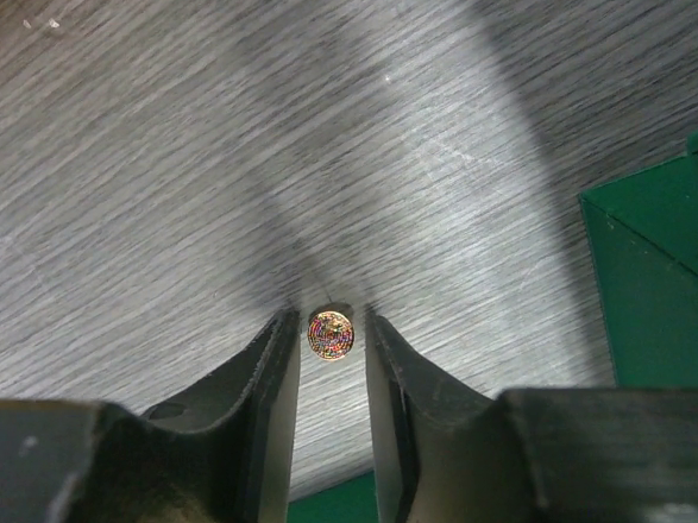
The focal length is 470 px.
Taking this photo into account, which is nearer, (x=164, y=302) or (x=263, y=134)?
(x=263, y=134)

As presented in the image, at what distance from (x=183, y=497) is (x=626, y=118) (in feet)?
0.44

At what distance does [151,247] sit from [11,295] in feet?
0.17

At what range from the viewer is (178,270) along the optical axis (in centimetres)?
14.3

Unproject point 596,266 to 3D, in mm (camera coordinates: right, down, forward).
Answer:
(75, 2, 142)

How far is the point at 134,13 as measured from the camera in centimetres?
11.1

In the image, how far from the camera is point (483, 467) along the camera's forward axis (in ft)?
0.13

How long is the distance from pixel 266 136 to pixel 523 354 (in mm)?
110

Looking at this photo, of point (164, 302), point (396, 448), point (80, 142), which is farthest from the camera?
point (164, 302)

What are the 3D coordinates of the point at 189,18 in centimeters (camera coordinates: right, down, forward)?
(-3.9, -5.9, 11.2)

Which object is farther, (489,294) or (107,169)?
(489,294)

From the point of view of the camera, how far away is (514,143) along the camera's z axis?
0.416ft

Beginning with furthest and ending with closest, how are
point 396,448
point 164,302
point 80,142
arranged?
1. point 164,302
2. point 80,142
3. point 396,448

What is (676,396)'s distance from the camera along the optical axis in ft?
0.12

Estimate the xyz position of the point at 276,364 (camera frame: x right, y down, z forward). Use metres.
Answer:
(-0.015, 0.022, 0.097)

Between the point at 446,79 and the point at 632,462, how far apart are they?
0.348 feet

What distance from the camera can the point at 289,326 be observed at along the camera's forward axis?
0.415 feet

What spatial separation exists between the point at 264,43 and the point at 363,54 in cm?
2.5

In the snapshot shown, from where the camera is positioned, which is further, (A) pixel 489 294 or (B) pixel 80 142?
(A) pixel 489 294

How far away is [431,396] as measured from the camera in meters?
0.08

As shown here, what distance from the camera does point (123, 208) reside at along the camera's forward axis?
5.25 inches

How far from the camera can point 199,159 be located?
12.7 cm

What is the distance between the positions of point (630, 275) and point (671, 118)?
44mm
